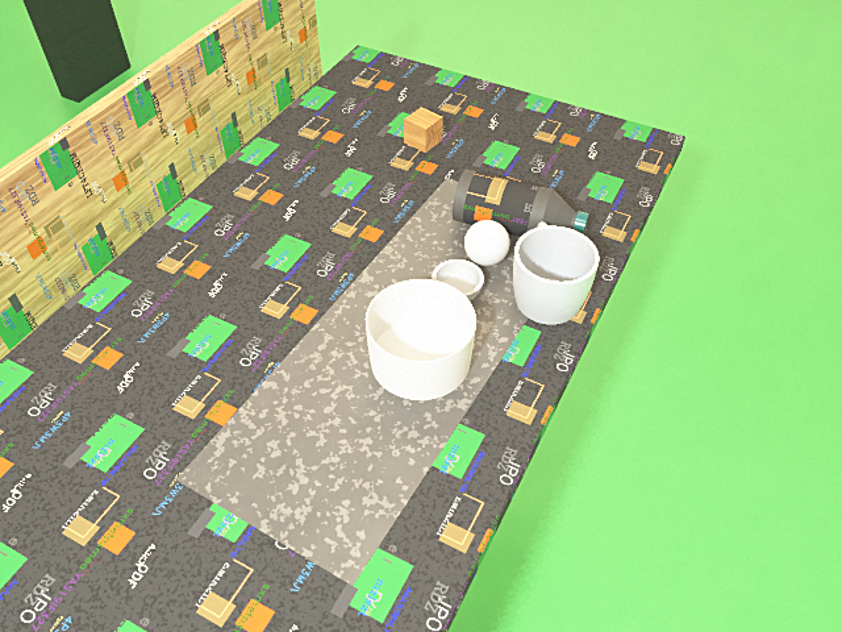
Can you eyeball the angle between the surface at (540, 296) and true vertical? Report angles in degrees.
4°
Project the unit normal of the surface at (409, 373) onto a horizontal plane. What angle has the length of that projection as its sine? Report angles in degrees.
88°
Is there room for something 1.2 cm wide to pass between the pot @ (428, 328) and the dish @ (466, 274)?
yes
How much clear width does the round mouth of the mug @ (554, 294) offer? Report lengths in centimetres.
8.7 cm
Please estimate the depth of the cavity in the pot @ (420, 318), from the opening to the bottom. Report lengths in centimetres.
6.4 cm
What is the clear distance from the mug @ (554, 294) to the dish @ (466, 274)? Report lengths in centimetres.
3.5 cm
